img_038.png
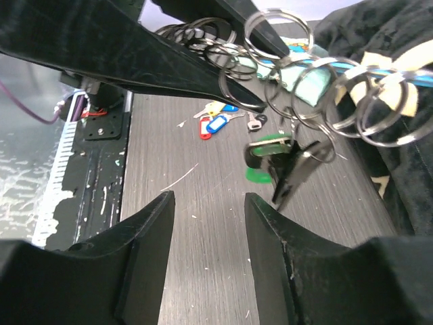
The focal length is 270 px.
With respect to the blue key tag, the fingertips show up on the left side of the frame.
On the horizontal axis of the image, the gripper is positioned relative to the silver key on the left.
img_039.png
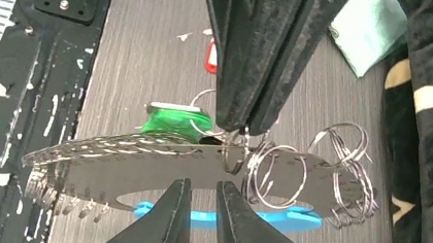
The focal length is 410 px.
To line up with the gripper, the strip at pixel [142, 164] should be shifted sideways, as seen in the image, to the right.
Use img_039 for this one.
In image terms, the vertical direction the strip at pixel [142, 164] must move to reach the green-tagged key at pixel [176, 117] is up.
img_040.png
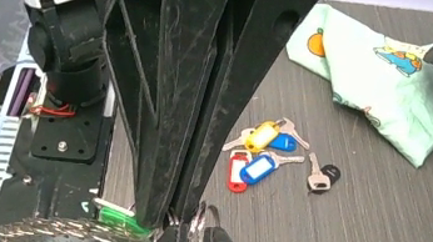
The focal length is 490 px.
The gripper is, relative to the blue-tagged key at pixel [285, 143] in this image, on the left.
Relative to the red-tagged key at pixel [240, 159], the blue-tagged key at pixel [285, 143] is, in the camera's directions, 55 millimetres to the right, 19 millimetres up and 19 millimetres forward.
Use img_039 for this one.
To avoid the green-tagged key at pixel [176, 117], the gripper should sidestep right.
